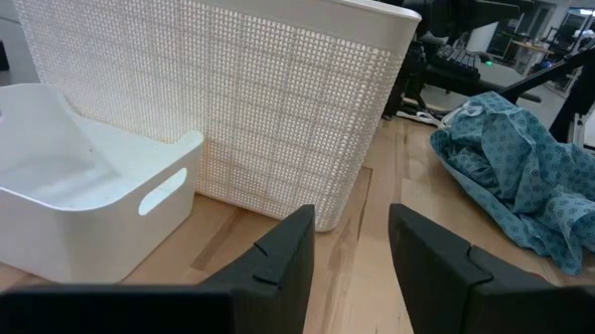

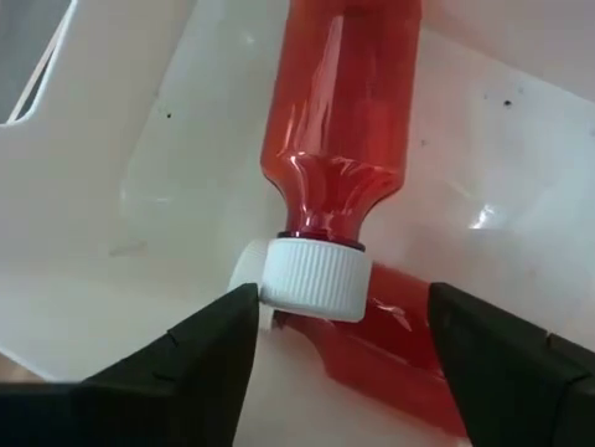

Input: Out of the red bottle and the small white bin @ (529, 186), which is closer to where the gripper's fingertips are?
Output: The red bottle
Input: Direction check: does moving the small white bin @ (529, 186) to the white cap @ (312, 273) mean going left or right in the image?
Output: Left
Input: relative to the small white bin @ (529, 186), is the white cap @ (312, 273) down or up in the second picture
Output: Down
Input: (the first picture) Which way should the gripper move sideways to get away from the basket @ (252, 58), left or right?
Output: Right
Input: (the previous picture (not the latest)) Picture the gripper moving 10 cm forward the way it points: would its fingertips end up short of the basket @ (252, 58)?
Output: Yes
